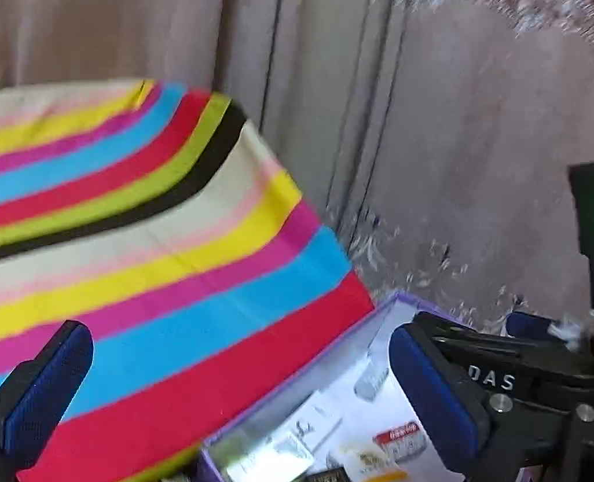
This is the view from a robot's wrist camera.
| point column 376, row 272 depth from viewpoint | 111.7 centimetres |
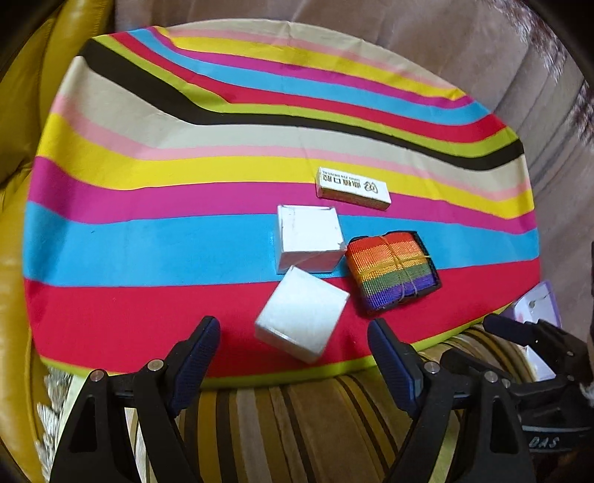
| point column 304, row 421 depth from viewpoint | 10.0 centimetres |
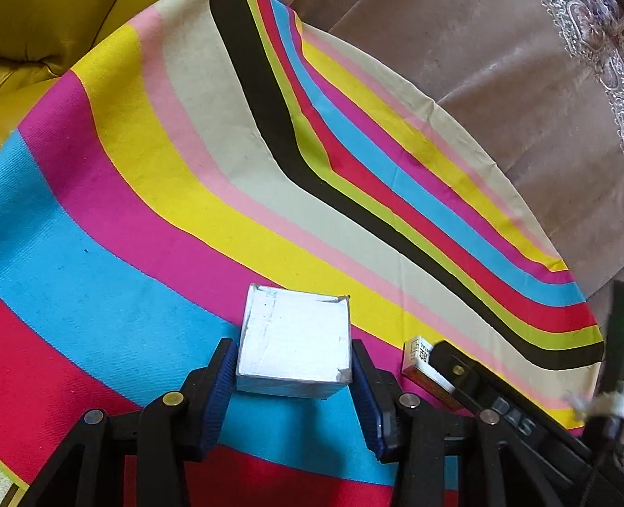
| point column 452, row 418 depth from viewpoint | 6.8 centimetres |
